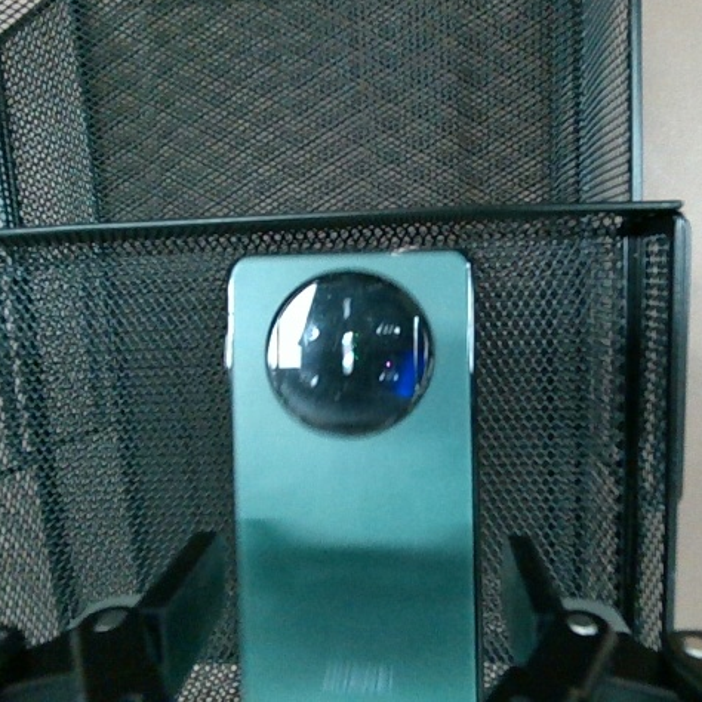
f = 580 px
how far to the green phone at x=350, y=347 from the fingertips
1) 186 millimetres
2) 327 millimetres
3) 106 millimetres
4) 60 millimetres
4

